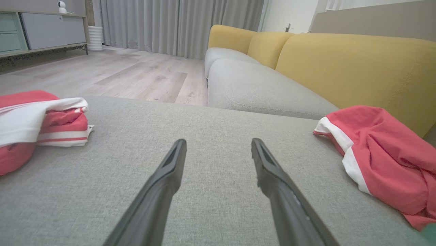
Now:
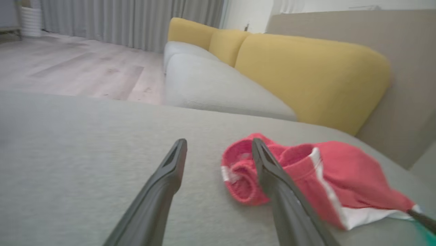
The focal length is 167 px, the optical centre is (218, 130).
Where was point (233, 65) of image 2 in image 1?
[274, 67]
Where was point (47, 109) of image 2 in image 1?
[128, 110]
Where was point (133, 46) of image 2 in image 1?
[176, 55]
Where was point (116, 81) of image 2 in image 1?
[164, 87]
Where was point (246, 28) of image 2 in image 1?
[287, 29]
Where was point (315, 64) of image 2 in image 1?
[371, 63]
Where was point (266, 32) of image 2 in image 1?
[310, 31]
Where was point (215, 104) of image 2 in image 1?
[260, 107]
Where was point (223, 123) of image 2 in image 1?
[275, 124]
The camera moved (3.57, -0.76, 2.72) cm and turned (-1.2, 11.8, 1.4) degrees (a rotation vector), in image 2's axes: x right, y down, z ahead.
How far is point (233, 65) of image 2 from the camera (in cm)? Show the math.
Match in image 1: (274, 67)
Lens distortion: small
With the camera's turn undone = (274, 67) rotated by (1.2, -11.8, -1.4) degrees = (237, 65)
Shift in x = 237 - 233 = 4 px, too small to triangulate
Depth: about 163.8 cm
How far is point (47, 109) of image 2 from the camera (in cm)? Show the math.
Match in image 1: (128, 110)
Lens distortion: too large to triangulate
Depth: about 26.5 cm
